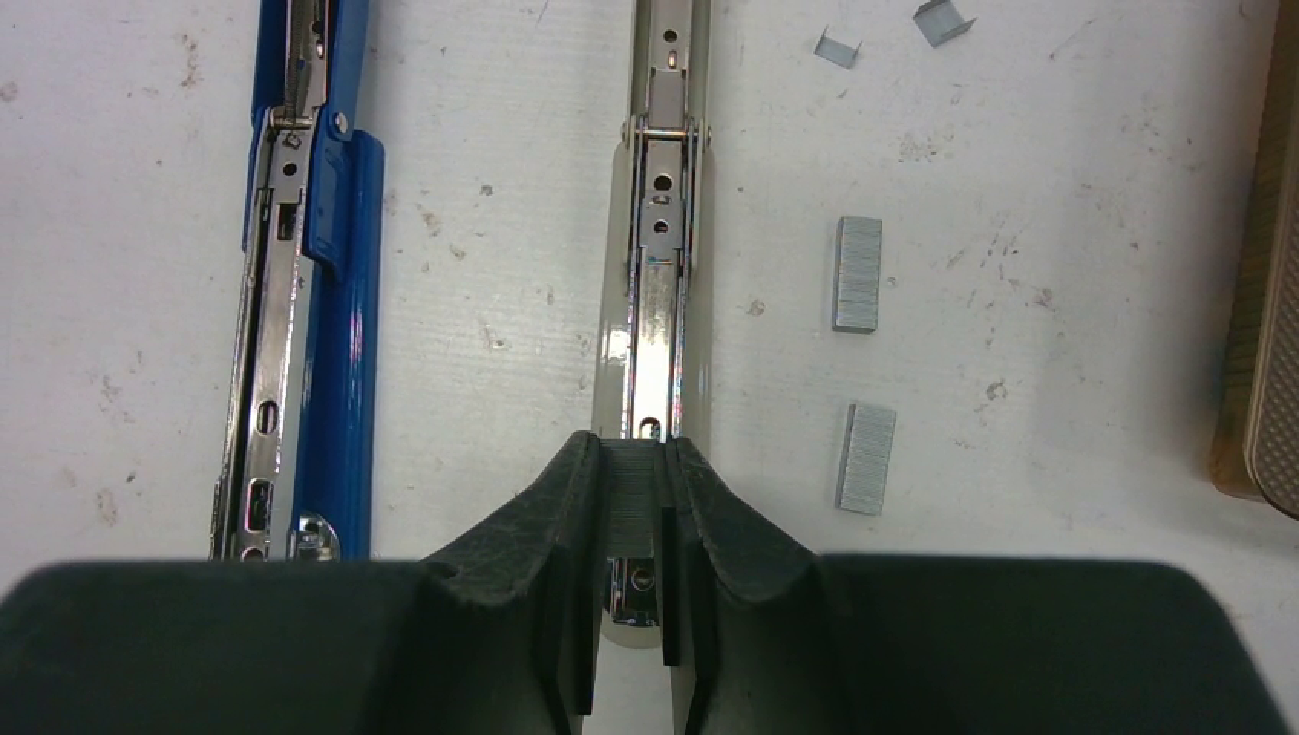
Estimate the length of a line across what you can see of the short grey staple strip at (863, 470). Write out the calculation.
Real size ≈ 3.2 cm
Endpoints: (857, 512), (873, 407)
Size in the image = √((873 - 857)² + (512 - 407)²) = 106 px
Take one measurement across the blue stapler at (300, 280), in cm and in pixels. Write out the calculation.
Real size ≈ 3.7 cm
Endpoints: (244, 278), (377, 283)
Size in the image = √((377 - 244)² + (283 - 278)²) = 133 px
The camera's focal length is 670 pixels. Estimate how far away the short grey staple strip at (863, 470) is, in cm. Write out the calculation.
Distance = focal length × real size / size in the image = 670 × 3.2 / 106 = 20.2 cm
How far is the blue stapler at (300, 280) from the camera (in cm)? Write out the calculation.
Distance = focal length × real size / size in the image = 670 × 3.7 / 133 = 18.6 cm
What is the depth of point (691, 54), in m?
0.192
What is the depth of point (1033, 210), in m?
0.212
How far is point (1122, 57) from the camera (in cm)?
21.8
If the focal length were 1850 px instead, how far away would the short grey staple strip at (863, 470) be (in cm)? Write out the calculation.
Distance = focal length × real size / size in the image = 1850 × 3.2 / 106 = 55.8 cm
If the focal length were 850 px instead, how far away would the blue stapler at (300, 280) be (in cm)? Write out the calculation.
Distance = focal length × real size / size in the image = 850 × 3.7 / 133 = 23.6 cm
